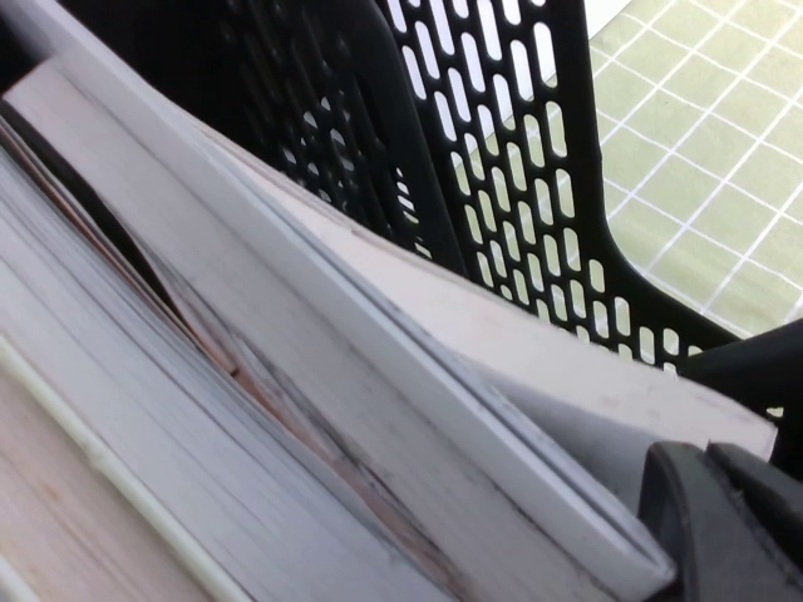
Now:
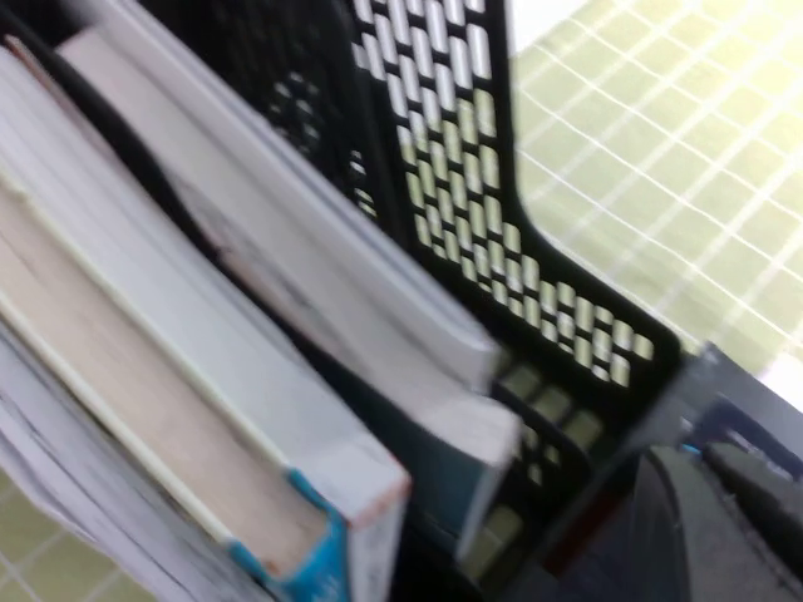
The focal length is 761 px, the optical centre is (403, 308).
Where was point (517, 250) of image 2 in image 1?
[601, 288]
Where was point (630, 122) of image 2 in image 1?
[706, 124]
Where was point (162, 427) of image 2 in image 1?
out of view
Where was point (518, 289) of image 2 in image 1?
[606, 333]
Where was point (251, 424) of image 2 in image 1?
out of view
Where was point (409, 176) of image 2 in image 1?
[466, 209]
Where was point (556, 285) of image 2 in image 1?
[657, 330]
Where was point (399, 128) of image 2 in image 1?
[451, 155]
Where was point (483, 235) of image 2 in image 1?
[558, 272]
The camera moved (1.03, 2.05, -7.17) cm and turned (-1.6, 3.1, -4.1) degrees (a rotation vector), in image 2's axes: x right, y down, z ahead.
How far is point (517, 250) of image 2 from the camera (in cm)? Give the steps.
Match in image 1: (601, 288)
Lens distortion: small
Without the rotation = (601, 288) rotated by (1.6, -3.1, 4.1) degrees = (559, 280)
Shift in x = 559 − 517 = 42 px
Pixels from centre = 559 − 403 = 156 px
Depth = (focal length × move right − pixels from centre × move ahead) ÷ shift = (761 × 1.03 − 156 × (-7.17)) ÷ 42 = (783.83 − (-1118.52)) ÷ 42 = 1902.35 ÷ 42 = 45.3 cm
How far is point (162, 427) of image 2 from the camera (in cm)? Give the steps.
Match in image 1: out of view, so can't triangulate
Depth by eye ≈ 18.1 cm
